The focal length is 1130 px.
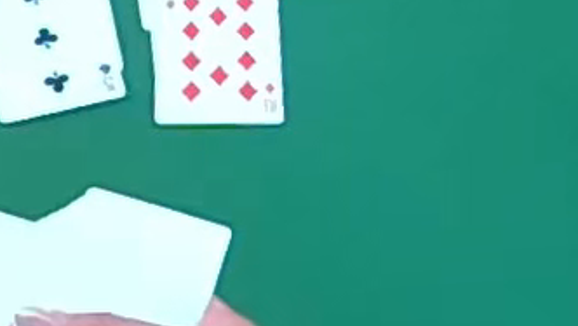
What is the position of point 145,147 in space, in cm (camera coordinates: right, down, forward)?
(-6.3, -0.7, 49.7)

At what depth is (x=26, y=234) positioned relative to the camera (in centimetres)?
40.7

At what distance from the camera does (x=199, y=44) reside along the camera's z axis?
520 millimetres

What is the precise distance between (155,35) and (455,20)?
144 mm

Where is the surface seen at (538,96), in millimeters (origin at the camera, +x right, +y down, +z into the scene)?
(115, -31, 528)

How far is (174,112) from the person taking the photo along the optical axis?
0.50m

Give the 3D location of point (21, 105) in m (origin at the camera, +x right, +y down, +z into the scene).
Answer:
(-0.118, -0.025, 0.497)

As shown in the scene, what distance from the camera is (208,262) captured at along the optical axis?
406 millimetres

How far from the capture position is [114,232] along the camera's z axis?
0.41 metres

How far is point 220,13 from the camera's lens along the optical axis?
53.1 cm

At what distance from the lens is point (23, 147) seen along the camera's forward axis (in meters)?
0.49

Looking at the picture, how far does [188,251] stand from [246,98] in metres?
0.12

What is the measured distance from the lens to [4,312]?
15.64 inches

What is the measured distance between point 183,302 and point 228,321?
0.057ft

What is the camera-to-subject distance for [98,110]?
0.50 meters

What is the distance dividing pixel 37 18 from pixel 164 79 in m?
0.07

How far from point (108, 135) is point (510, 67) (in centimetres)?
18.9
